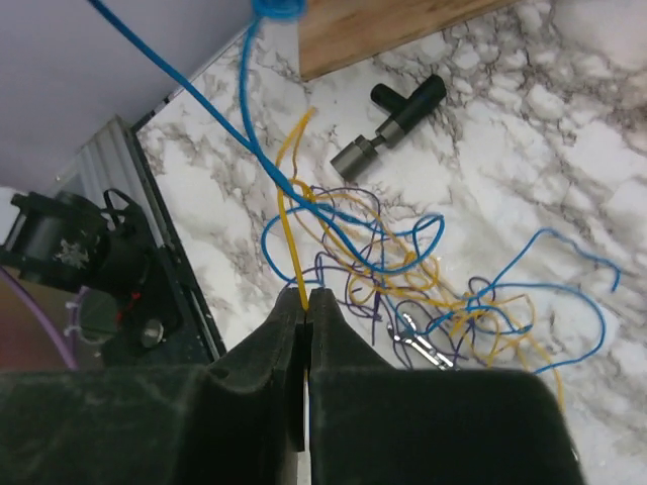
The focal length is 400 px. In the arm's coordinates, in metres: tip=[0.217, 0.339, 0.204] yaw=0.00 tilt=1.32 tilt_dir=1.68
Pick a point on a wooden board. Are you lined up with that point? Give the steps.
Wooden board: pixel (342, 32)
Spot straight below the gripper: (417, 362)
Offset right in the picture ≈ -0.042 m
Offset up in the picture ≈ 0.368 m
Picture right, in the arm's axes = (cos(yaw), sin(yaw)) = (cos(0.00), sin(0.00)) = (1.000, 0.000)
Picture up, in the arm's axes = (-sin(yaw), cos(yaw)) = (0.000, 1.000)
Move = offset right × picture right + offset up × picture up = -0.042 × (1.000, 0.000) + 0.368 × (0.000, 1.000) = (-0.042, 0.368) m
Goal = tip + move = (0.217, 0.339) + (-0.042, 0.368) = (0.175, 0.707) m
Distance to move = √((-0.042)² + 0.368²) = 0.370 m
Lined up (within 0.02 m)? 0.370 ≥ 0.02, so no
